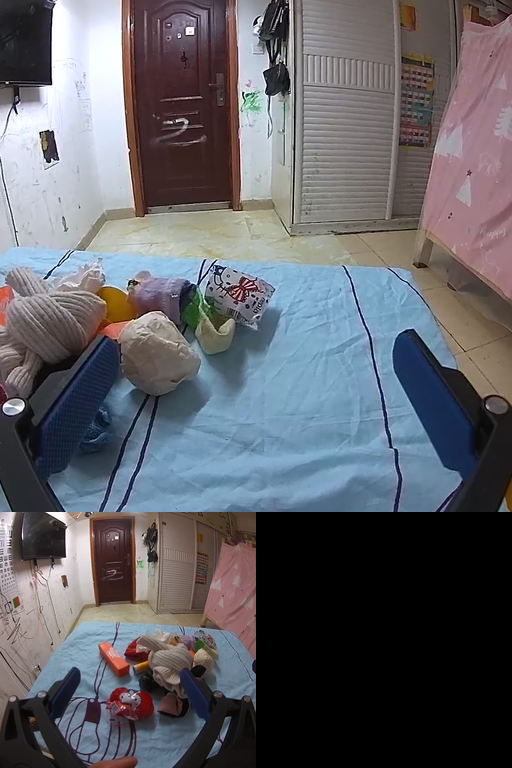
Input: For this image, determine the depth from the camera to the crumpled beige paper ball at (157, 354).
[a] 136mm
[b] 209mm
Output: [b]
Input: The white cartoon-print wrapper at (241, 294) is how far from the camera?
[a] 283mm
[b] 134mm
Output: [a]
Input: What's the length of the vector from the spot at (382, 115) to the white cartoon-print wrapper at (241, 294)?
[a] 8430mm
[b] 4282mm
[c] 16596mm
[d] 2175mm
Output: [d]
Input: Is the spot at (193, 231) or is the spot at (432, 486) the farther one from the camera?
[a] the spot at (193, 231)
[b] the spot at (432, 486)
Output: [a]
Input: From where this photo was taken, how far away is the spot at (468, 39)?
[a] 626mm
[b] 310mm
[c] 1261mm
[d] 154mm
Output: [c]
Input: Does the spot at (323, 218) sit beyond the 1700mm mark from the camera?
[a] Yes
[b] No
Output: [a]
